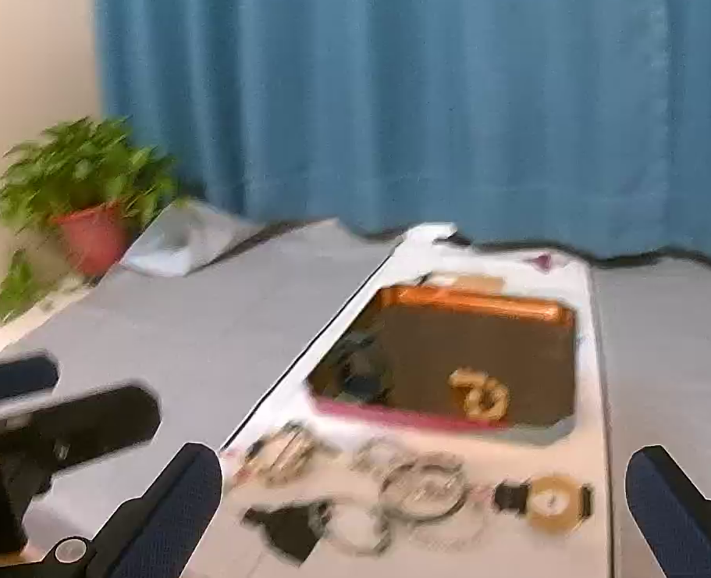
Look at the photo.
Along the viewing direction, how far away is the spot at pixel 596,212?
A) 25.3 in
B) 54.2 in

A)

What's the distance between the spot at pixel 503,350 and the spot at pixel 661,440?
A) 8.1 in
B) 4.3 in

A)

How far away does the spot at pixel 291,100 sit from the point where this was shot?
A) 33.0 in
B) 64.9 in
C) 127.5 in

A)

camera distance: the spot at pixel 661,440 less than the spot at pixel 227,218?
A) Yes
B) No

A)

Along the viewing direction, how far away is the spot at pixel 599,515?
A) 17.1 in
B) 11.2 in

B)

